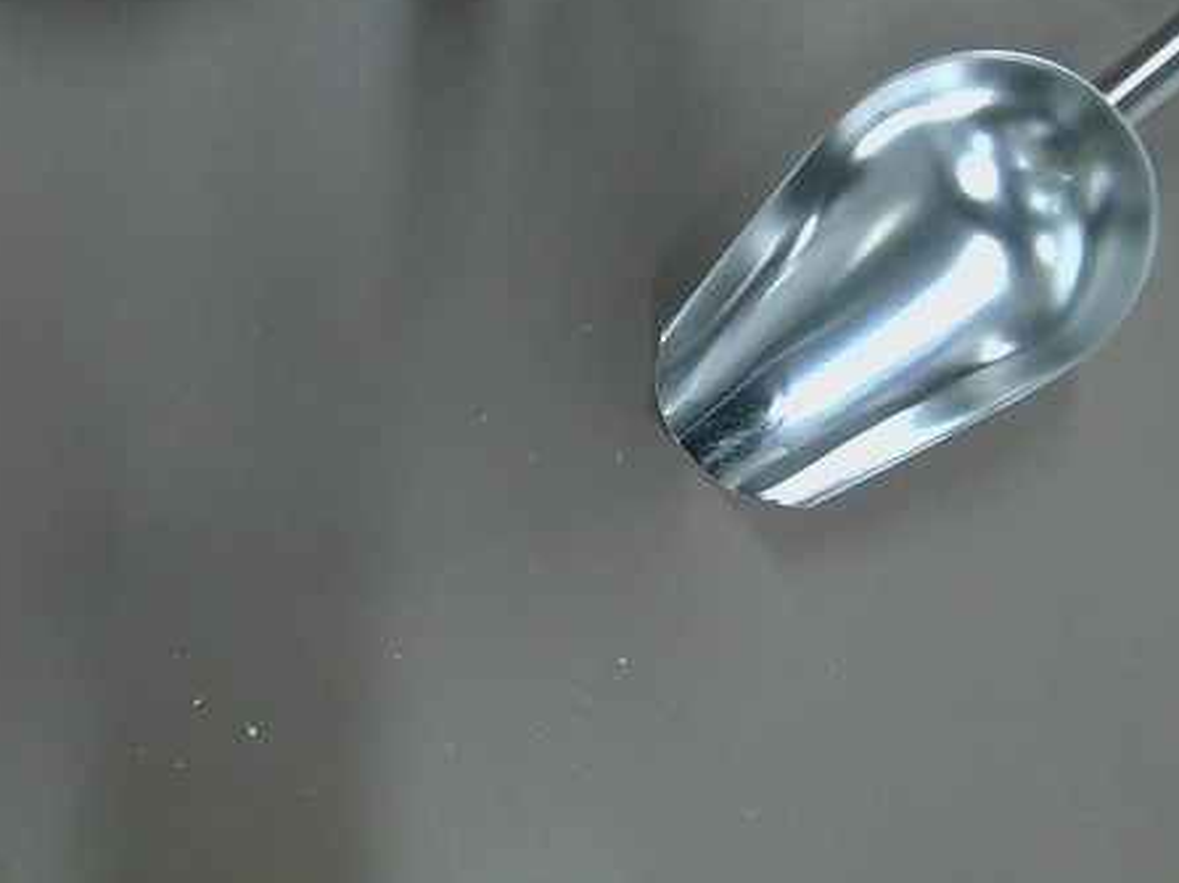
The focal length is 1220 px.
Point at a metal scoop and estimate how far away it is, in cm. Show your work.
Position in the image: (958, 244)
Opposite edges: (916, 67), (1079, 360)
Span in pixels = sqrt((1079 - 916)**2 + (360 - 67)**2) = 335 px
Actual span ~ 9.7 cm
Distance = focal length * actual span / span in pixels = 1220 * 9.7 / 335 = 35.3 cm
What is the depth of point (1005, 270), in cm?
36.0
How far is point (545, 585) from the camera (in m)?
0.39
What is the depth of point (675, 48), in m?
0.39
